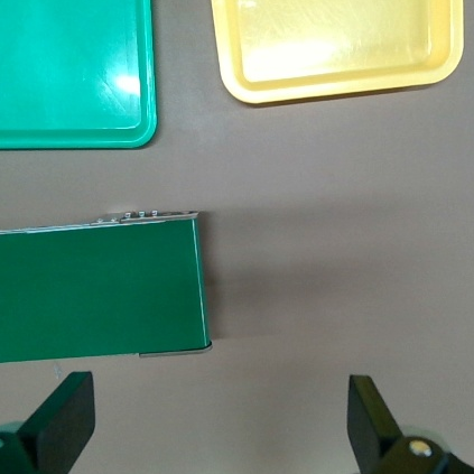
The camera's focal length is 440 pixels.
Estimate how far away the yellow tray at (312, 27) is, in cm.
47.2
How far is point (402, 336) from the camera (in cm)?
56.2
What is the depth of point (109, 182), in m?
0.520
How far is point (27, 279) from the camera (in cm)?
47.0
